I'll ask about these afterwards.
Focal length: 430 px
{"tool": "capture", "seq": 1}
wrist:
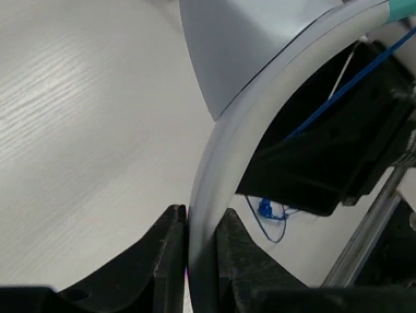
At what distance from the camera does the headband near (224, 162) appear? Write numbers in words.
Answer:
twelve centimetres
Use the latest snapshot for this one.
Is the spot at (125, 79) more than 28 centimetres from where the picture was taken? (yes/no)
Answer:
yes
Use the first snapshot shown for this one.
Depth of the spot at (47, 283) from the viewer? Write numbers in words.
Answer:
thirty-eight centimetres
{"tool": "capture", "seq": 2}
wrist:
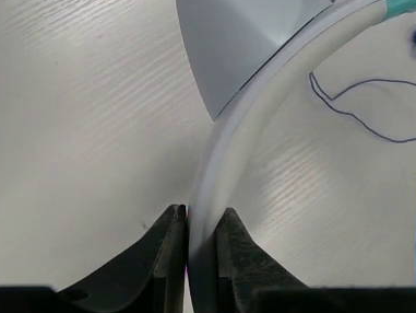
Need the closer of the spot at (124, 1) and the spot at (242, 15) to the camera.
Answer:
the spot at (242, 15)
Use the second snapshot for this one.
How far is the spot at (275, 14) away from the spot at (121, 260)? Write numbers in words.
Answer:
eight centimetres
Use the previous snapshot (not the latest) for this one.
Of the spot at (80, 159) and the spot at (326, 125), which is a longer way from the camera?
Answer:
the spot at (80, 159)
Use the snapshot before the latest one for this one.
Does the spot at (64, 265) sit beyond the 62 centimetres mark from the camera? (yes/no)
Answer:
no
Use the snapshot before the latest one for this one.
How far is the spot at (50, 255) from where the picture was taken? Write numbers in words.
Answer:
thirty-nine centimetres
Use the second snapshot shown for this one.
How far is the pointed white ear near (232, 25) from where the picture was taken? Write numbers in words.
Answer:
twelve centimetres
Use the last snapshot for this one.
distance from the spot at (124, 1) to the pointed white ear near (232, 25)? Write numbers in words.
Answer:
seventeen centimetres
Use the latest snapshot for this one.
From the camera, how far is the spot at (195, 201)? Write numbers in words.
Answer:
twelve centimetres
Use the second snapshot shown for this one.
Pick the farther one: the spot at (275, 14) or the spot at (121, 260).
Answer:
the spot at (275, 14)
